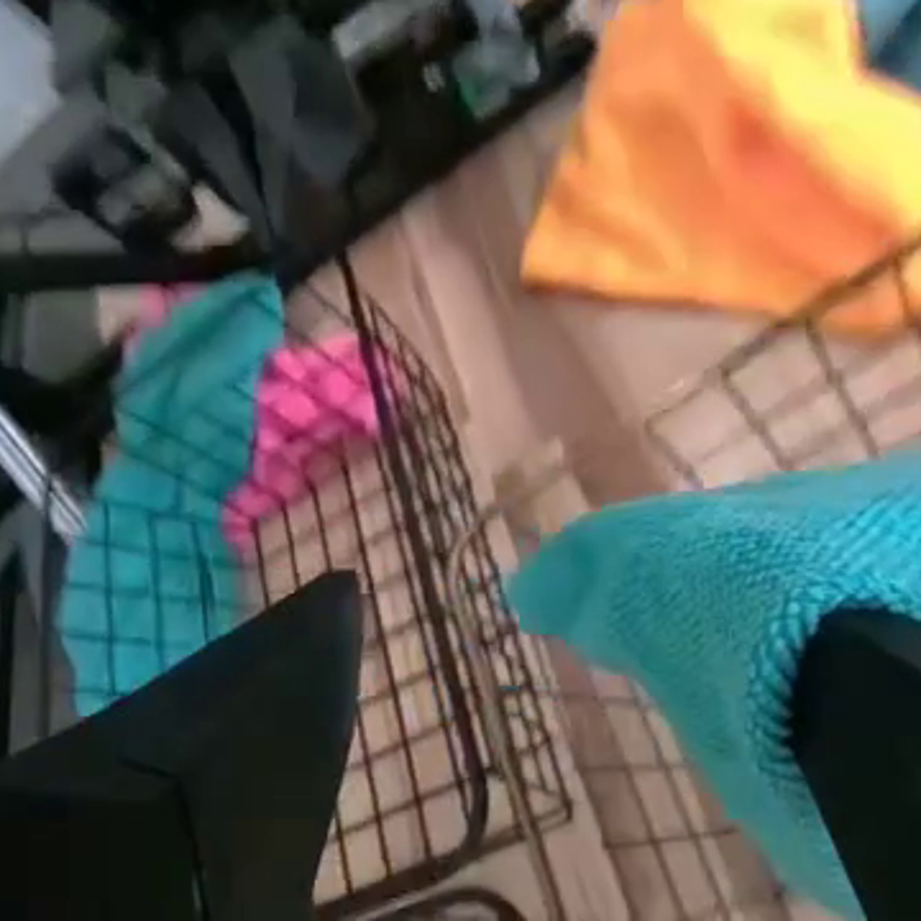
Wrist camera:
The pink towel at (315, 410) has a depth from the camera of 0.510 m.
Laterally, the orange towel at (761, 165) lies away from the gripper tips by 0.117 m to the right.
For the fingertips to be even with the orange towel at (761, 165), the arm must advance 0.313 m.
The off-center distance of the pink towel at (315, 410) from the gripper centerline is 0.115 m to the left.
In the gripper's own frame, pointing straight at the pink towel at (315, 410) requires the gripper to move down.
